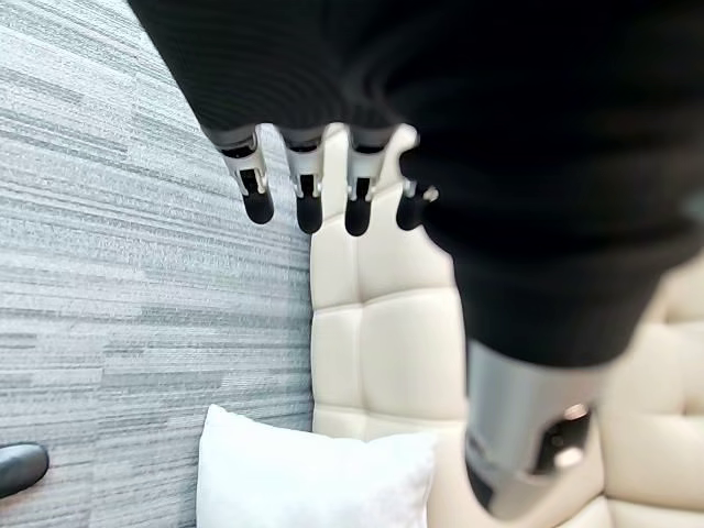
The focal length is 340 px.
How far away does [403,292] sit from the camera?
601mm

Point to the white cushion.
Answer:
(314, 484)

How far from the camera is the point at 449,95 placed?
54mm

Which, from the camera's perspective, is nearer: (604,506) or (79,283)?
(79,283)

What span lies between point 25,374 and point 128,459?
20.5 cm

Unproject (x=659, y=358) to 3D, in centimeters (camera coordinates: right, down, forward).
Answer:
(73.6, 18.2, 83.8)

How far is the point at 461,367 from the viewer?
57.8 cm

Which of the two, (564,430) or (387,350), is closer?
(564,430)

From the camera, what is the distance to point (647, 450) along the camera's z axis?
2.648 ft

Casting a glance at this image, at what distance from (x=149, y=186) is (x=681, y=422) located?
1.28 metres

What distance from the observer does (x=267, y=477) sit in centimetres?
53.7

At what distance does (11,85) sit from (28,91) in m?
0.02

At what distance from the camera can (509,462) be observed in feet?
0.22

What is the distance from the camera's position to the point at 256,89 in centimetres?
7.6

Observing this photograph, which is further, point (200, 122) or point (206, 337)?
point (206, 337)

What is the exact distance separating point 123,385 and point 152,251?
9.65 inches

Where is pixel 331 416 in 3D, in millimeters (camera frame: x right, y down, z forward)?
(-55, 271, 702)

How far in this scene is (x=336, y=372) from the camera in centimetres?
71.2
